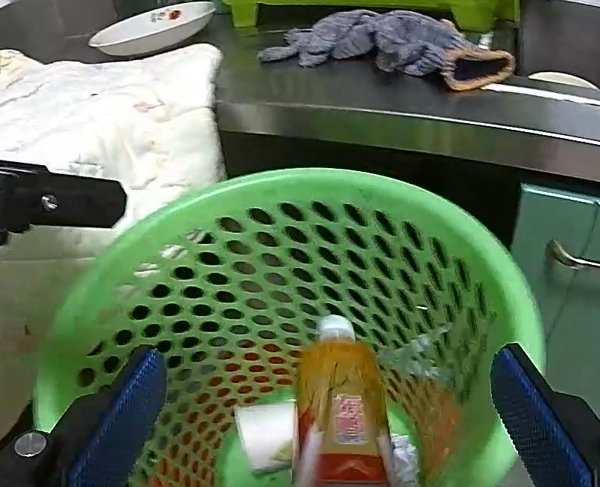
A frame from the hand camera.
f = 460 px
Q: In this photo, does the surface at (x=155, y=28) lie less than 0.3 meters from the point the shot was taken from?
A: Nope
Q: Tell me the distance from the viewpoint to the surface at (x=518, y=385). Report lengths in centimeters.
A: 9.4 centimeters
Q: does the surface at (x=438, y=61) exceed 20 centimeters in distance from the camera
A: Yep
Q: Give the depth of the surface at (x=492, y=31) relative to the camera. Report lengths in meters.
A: 0.439 meters
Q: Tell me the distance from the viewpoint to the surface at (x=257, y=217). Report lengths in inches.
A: 13.4 inches
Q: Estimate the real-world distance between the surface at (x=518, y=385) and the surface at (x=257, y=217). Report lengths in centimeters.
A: 26.4 centimeters
